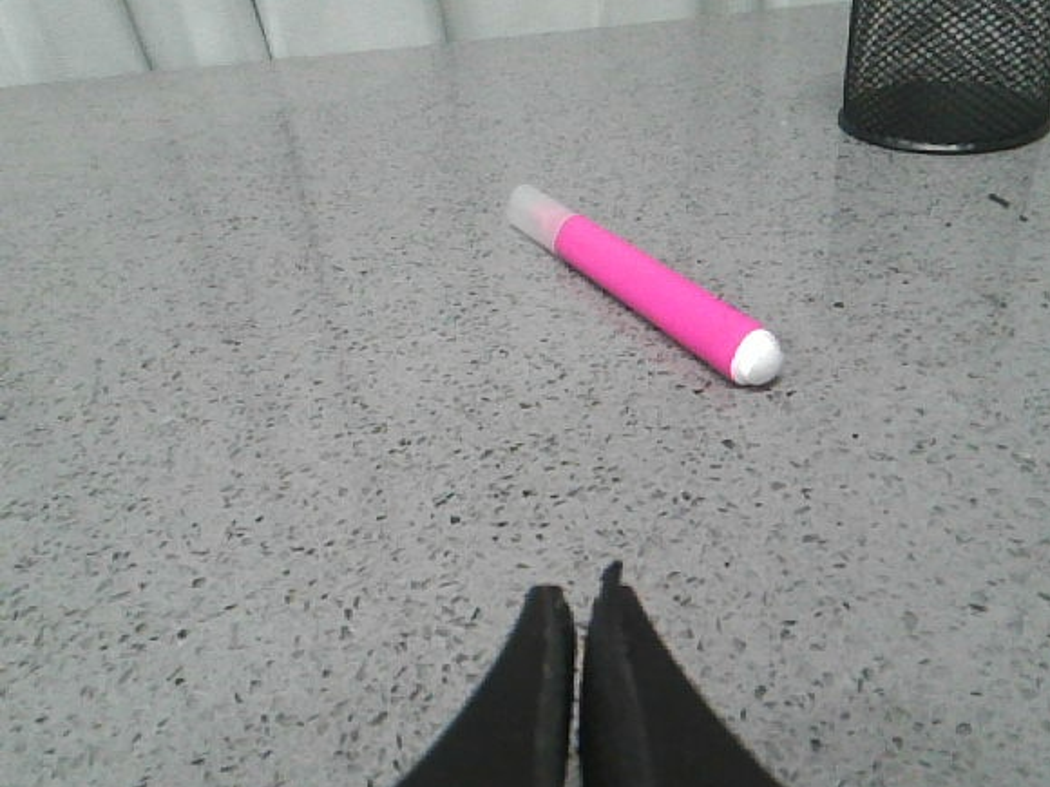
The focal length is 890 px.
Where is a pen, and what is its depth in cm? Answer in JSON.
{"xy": [643, 290], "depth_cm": 25.7}
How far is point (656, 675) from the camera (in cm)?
9.0
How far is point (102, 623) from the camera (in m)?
0.183
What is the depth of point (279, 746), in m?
0.156
